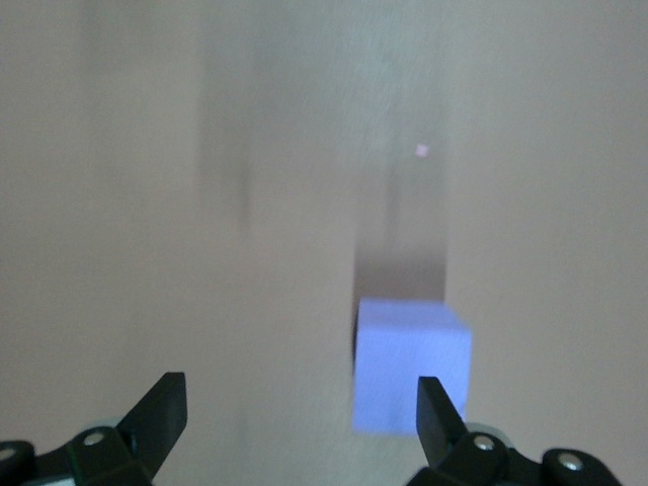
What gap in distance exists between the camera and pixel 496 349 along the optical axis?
0.265m

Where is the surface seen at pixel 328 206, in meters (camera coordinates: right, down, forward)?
(0.001, -0.028, 0.265)

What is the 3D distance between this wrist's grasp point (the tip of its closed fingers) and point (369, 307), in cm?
9.5

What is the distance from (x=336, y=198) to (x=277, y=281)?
0.070 metres

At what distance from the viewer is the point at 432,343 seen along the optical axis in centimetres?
20.5

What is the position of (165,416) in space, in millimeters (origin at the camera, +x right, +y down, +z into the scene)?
(-54, 57, 131)

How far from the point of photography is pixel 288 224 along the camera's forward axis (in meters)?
0.268

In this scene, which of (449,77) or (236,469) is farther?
(236,469)

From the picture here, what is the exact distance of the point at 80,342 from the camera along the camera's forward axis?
0.938 feet

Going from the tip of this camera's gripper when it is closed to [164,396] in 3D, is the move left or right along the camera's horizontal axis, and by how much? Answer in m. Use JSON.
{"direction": "left", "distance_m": 0.044}

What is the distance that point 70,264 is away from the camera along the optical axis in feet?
0.922

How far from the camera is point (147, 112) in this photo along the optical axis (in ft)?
0.880

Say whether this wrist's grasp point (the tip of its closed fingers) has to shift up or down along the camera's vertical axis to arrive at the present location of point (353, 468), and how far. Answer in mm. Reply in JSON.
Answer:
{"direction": "down", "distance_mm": 96}

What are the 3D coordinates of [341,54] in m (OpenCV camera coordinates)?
(0.009, -0.127, 0.256)

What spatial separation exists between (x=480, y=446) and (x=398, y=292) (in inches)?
6.49

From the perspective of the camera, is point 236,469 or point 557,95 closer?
point 557,95

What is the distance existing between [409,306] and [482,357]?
65 millimetres

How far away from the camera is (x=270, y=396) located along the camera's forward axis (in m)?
0.279

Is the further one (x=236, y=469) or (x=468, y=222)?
(x=236, y=469)

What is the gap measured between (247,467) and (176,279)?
147 mm

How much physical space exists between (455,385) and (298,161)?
167 mm

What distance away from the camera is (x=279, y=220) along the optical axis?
10.55 inches

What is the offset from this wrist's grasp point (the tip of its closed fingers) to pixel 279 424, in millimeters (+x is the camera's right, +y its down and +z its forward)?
(-24, 65, 117)

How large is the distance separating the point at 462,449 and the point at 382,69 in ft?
0.747

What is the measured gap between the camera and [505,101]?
25.1 cm
